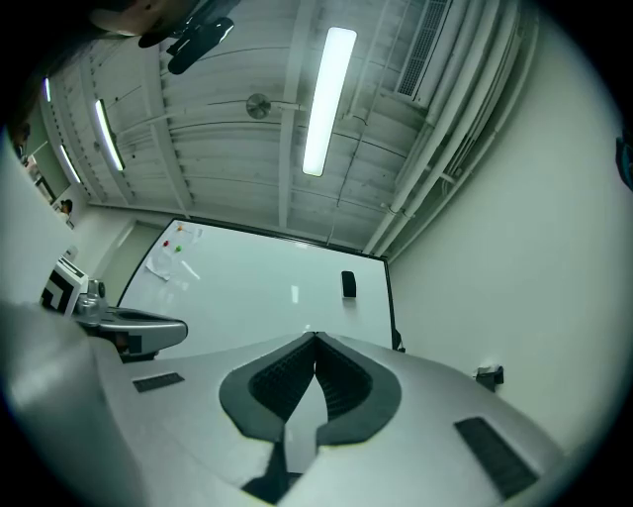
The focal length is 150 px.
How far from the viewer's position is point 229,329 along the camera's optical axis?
43.6 cm

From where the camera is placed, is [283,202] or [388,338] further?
[283,202]

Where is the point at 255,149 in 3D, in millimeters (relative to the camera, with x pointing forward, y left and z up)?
(1381, 682, 1203)

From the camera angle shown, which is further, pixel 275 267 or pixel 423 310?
pixel 423 310

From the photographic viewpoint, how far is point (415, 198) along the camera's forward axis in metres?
1.271

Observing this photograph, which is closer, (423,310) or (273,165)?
(423,310)

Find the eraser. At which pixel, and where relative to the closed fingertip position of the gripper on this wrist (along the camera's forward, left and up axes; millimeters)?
(349,283), offset (479, -137, -53)

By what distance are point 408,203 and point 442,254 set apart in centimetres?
63.4

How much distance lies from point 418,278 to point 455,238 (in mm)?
603

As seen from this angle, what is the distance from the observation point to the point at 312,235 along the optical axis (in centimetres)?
230.2

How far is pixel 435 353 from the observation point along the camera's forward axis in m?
1.009

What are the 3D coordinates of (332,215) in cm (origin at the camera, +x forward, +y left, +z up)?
(201.9, -21.8, 57.8)

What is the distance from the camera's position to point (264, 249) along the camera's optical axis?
2.132ft

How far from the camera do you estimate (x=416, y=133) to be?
103.3cm

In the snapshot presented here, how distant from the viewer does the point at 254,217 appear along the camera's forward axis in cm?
216.3

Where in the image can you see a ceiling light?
(327,100)

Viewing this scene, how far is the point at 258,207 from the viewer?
203.5 centimetres

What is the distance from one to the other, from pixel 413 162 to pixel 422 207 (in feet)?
2.129

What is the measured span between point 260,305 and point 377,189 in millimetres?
1752
